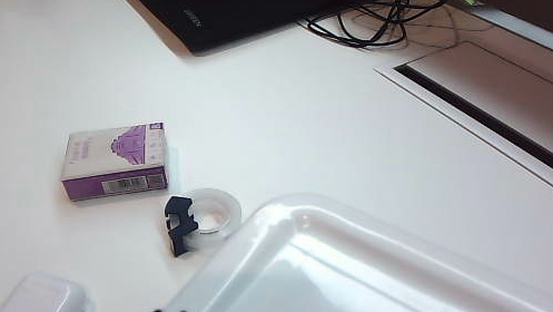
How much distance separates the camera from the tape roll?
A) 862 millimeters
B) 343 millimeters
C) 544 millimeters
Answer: B)
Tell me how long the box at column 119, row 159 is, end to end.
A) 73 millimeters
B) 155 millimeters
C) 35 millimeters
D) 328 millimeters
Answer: A)
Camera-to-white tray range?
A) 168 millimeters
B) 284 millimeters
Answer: B)
